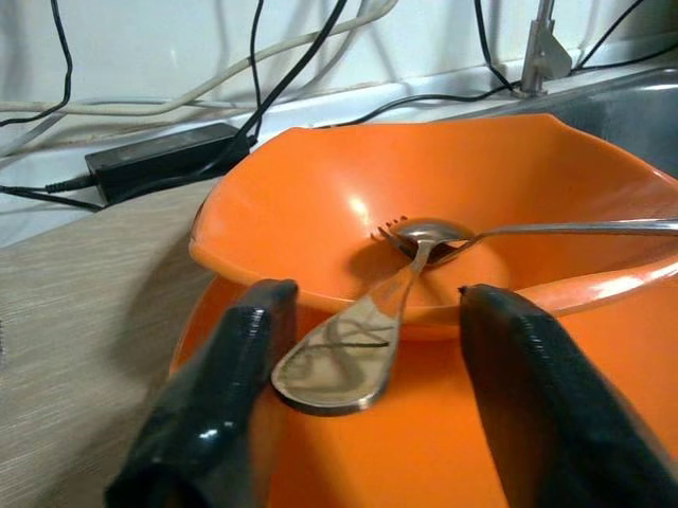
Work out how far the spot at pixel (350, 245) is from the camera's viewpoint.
228 millimeters
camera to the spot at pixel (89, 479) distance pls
148 millimeters
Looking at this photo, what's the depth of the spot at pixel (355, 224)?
232 millimeters
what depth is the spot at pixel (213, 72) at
385 millimeters
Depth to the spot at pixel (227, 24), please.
372 millimeters
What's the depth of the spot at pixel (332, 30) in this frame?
408 millimeters
